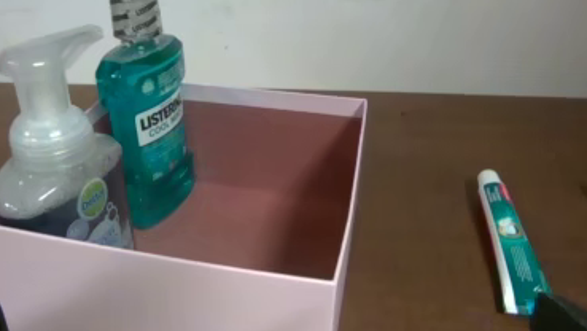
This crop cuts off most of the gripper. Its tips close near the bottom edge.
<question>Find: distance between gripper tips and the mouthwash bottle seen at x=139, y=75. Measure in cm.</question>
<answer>26 cm</answer>
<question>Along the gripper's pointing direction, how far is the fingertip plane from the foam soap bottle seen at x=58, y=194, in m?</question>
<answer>0.16 m</answer>
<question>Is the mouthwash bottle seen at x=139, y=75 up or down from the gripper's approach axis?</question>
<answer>down</answer>
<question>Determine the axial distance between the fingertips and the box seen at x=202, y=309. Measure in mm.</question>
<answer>115 mm</answer>
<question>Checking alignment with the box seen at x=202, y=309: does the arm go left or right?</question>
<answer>left</answer>
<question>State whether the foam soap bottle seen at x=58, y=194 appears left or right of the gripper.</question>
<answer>left</answer>
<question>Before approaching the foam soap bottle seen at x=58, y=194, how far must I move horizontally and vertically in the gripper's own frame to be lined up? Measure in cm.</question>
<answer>left: 10 cm, down: 7 cm</answer>
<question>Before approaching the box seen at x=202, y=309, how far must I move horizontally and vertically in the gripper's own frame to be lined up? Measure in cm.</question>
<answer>left: 3 cm, down: 10 cm</answer>
